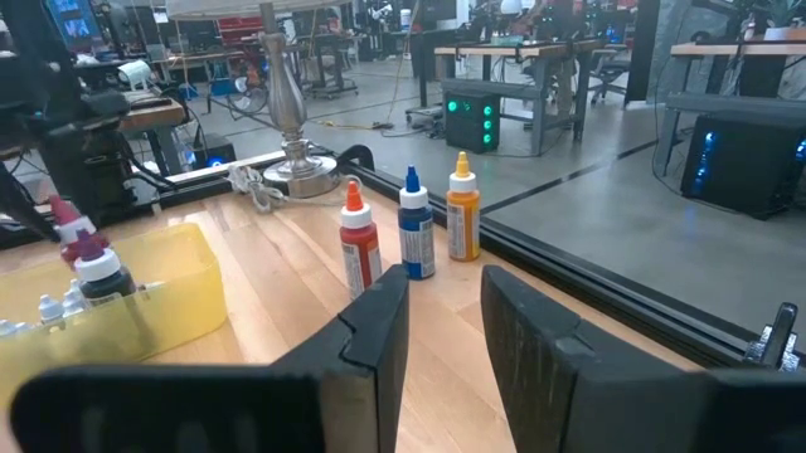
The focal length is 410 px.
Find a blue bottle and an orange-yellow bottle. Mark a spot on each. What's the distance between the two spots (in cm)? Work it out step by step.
Blue bottle: pixel (416, 214), depth: about 39.9 cm
Orange-yellow bottle: pixel (462, 194), depth: about 42.7 cm
Difference in the image plane: about 5.5 cm
Depth difference = 42.7 - 39.9 = 2.8 cm
Total distance = sqrt(difference in the image plane^2 + depth difference^2) = sqrt(5.5^2 + 2.8^2) = 6.2 cm
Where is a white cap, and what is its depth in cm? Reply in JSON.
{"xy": [96, 269], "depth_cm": 31.6}
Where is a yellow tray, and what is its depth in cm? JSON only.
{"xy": [149, 321], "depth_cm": 33.4}
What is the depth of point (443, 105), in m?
4.173
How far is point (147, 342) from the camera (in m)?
0.343
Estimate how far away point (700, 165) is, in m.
2.868
